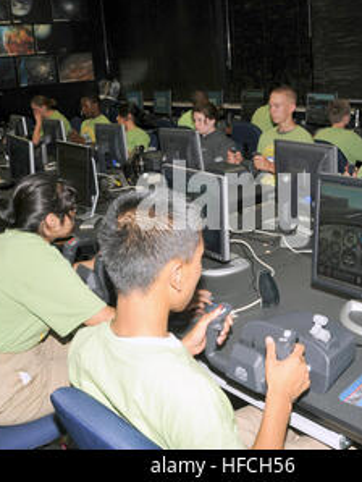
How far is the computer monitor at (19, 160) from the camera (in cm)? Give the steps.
Opposite edges: (17, 136), (19, 180)
Real span ≈ 33.2 cm
Span in the image = √((19 − 17)² + (180 − 136)²) = 44 px
Focal length ≈ 540 px
Depth = focal length × real span ÷ span in the image = 540 × 33.2 ÷ 44 = 407.5 cm
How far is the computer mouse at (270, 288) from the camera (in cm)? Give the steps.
Opposite edges: (263, 270), (272, 306)
Real span ≈ 14.4 cm
Span in the image = √((272 − 263)² + (306 − 270)²) = 37 px
Depth = focal length × real span ÷ span in the image = 540 × 14.4 ÷ 37 = 210.2 cm
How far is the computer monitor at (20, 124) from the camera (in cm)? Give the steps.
Opposite edges: (18, 115), (18, 136)
Real span ≈ 25.7 cm
Span in the image = 136 − 115 = 21 px
Depth = focal length × real span ÷ span in the image = 540 × 25.7 ÷ 21 = 660.9 cm
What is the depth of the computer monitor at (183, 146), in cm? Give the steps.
Opposite edges: (159, 148), (201, 148)
Real span ≈ 28.9 cm
Span in the image = 201 − 159 = 42 px
Depth = focal length × real span ÷ span in the image = 540 × 28.9 ÷ 42 = 371.6 cm
